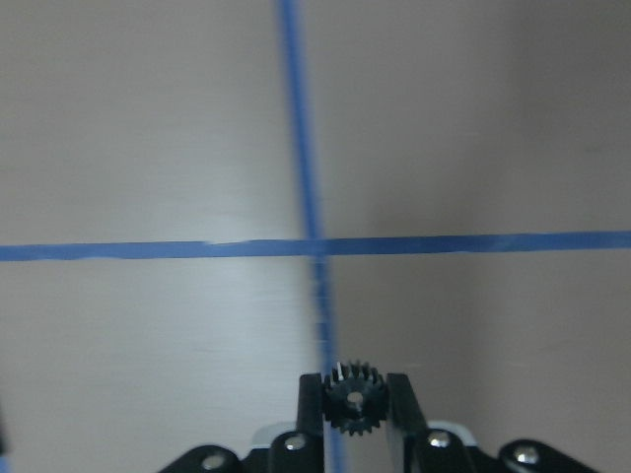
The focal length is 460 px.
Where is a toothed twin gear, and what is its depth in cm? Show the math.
Location: (356, 399)
Edge pixels: (355, 363), (355, 432)
Apparent size = 432 − 363 = 69 px
Real size ≈ 2.2 cm
Distance = focal length × real size ÷ apparent size = 460 × 2.2 ÷ 69 = 14.7 cm
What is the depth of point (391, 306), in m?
0.282
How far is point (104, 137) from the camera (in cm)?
28.9
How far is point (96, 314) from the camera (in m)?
0.315
